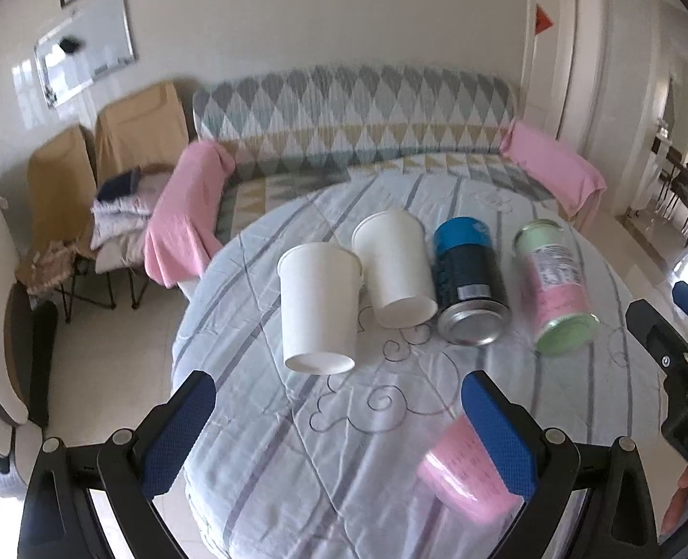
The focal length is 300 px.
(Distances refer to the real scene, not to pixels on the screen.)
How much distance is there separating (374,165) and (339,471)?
1209mm

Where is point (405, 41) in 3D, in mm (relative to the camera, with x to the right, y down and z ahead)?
(297, -1126, 1054)

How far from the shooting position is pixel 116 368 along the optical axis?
3.127 ft

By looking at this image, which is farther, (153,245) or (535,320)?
(153,245)

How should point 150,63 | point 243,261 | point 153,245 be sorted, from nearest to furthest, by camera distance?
point 243,261, point 153,245, point 150,63

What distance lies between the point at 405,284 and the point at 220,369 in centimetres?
16.7

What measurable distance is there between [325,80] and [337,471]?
4.218 feet

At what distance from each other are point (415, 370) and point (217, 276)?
0.733 feet

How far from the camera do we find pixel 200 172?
2.722 feet

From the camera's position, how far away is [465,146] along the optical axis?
4.189 ft

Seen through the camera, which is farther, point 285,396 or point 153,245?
point 153,245

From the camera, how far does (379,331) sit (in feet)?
0.825

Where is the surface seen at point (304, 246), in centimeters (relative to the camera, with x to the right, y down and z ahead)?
(-3.1, -2.6, 22.9)

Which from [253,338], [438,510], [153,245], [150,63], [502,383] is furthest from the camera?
[150,63]

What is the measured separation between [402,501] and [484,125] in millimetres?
1562

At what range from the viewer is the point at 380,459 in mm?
178

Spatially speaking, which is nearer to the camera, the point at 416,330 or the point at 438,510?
the point at 438,510

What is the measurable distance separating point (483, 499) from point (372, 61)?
1.509m

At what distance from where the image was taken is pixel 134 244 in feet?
2.977

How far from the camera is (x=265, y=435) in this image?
0.191 meters

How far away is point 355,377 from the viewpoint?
22.4 cm

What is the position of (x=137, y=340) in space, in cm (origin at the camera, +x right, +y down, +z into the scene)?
(-89.9, 26.1, 105.2)

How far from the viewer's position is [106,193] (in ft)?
2.869
